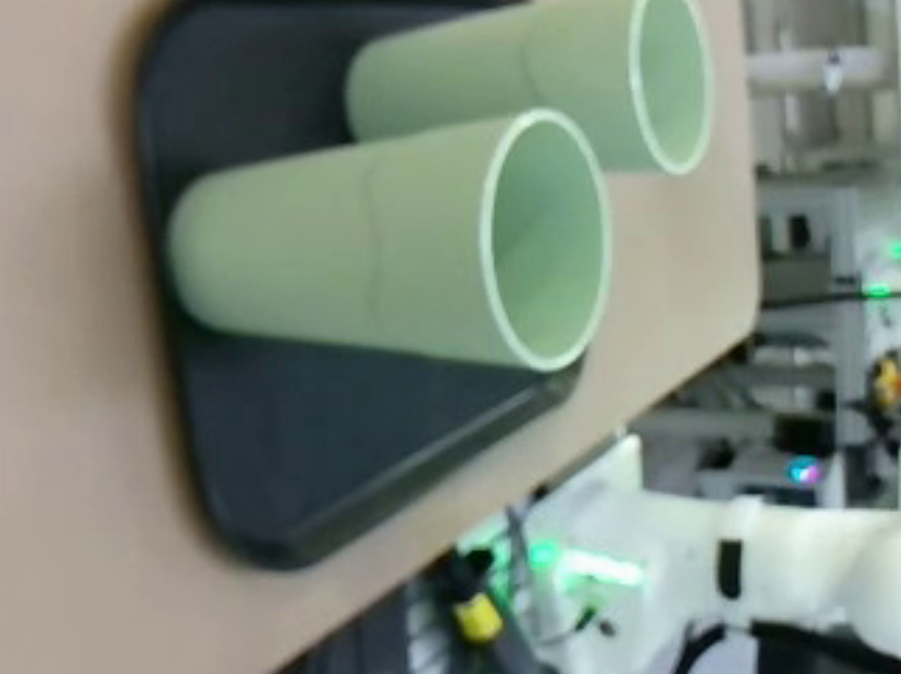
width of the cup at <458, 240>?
roughly 2.9 inches
